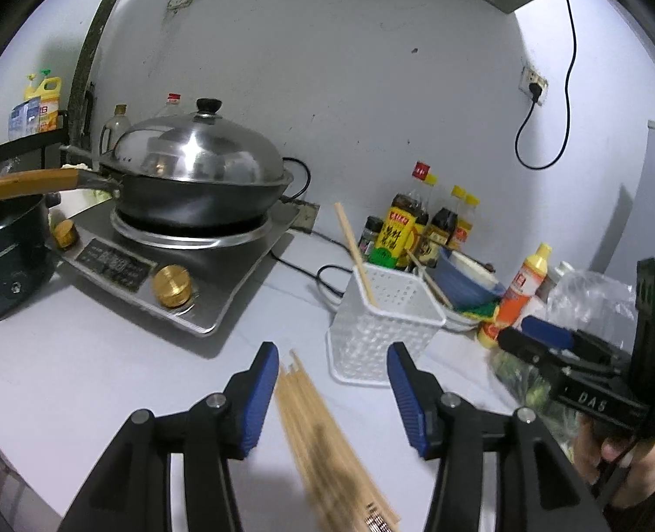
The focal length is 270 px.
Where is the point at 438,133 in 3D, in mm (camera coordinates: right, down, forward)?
(263, -322, 547)

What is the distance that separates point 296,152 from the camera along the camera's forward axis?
0.601 meters

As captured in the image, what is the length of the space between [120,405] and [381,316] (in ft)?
0.920

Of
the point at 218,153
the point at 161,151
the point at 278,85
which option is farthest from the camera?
the point at 278,85

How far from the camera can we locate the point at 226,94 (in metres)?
0.538

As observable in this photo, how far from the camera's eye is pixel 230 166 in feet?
0.985

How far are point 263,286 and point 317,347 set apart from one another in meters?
0.143

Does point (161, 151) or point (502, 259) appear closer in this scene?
point (161, 151)

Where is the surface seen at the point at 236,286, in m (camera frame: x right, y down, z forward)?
(-0.098, 0.021, 0.277)

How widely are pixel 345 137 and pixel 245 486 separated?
652 millimetres

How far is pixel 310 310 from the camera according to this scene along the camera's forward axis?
1.347 ft

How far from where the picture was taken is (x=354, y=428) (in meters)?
0.250

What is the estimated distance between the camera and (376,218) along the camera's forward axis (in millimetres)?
607

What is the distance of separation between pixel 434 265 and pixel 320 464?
0.511 meters

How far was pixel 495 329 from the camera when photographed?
440mm

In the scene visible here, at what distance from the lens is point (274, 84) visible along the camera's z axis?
1.727 feet

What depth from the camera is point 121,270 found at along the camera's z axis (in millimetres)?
244

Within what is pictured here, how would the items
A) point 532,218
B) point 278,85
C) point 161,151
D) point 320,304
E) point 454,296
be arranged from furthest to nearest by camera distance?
point 532,218 → point 278,85 → point 454,296 → point 320,304 → point 161,151

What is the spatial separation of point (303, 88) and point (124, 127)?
50.5cm

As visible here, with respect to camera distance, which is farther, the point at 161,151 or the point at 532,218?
the point at 532,218

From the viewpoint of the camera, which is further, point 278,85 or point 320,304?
point 278,85

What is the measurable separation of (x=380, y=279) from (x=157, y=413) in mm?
305

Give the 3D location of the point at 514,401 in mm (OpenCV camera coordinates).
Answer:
(324, 230, 334)
